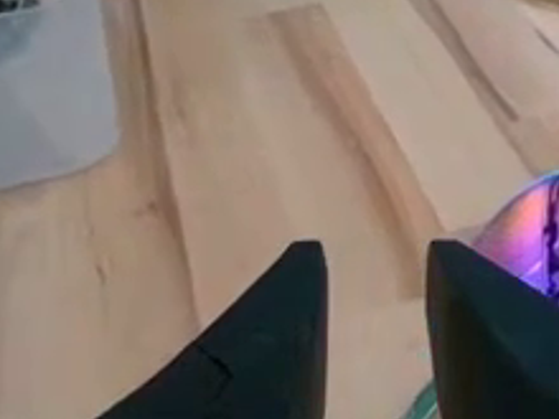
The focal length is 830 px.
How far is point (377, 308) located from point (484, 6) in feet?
0.67

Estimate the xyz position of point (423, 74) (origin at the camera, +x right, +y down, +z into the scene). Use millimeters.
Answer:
(67, -63, 378)

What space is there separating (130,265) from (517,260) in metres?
0.14

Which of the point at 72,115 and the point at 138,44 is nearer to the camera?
the point at 72,115

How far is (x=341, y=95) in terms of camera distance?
14.66 inches

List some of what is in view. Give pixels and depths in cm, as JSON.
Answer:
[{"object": "iridescent purple spoon", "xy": [550, 237], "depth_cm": 25.8}]

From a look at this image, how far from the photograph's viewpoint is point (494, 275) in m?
0.09

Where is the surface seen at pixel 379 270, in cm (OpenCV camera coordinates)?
(3.6, 2.1, 29.5)

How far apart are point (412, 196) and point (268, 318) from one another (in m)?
0.24

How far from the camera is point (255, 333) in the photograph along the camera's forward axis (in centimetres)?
7.8

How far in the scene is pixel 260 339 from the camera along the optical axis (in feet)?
0.25

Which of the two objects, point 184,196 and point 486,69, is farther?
point 486,69

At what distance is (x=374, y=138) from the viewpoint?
0.35 m

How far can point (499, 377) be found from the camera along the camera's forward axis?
8.4cm

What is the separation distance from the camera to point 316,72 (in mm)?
388

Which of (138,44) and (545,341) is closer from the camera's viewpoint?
(545,341)

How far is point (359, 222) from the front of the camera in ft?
1.03

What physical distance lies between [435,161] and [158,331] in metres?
0.13
